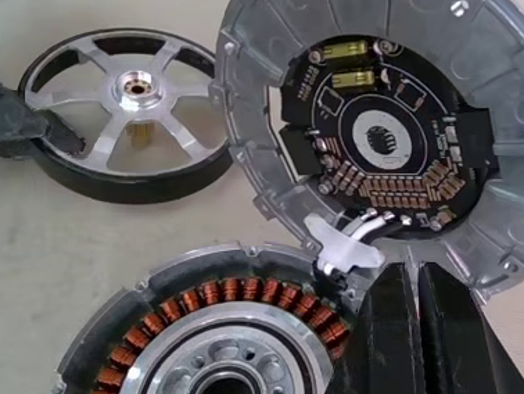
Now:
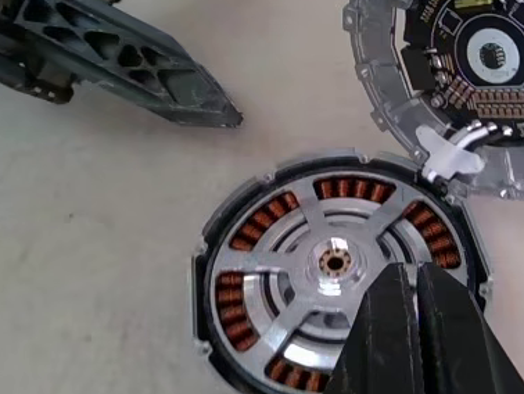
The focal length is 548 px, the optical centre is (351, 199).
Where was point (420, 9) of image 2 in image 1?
[296, 86]
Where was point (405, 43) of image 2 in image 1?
[283, 123]
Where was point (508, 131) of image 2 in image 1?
[407, 220]
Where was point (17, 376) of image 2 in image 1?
out of view
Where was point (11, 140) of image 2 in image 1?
out of view
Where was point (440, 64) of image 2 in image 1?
[325, 147]
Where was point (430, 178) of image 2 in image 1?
[326, 271]
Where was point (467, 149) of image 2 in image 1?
[364, 241]
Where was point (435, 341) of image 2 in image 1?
on the gripper
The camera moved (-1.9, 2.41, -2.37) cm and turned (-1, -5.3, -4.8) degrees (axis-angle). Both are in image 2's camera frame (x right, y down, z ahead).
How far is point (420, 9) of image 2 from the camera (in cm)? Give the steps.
Match in image 1: (296, 86)
Lens distortion: small
Corrected for the turn = (296, 86) rotated by (1, 5.3, 4.8) degrees = (357, 74)
Parallax in y = 74 - 9 = 65 px
Pixels from centre = 74 - 199 = -125 px
Depth = (focal length × move down - pixels from centre × move ahead) / parallax = (548 × 2.41 - (-125) × (-2.37)) / 65 = (1320.68 - 296.25) / 65 = 1024.43 / 65 = 15.8 cm
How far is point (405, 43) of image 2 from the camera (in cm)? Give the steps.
Match in image 1: (283, 123)
Lens distortion: small
Corrected for the turn = (283, 123) rotated by (1, 5.3, 4.8) degrees = (341, 110)
Parallax in y = 110 - 43 = 67 px
Pixels from centre = 110 - 199 = -89 px
Depth = (focal length × move down - pixels from centre × move ahead) / parallax = (548 × 2.41 - (-89) × (-2.37)) / 67 = (1320.68 - 210.93) / 67 = 1109.75 / 67 = 16.6 cm
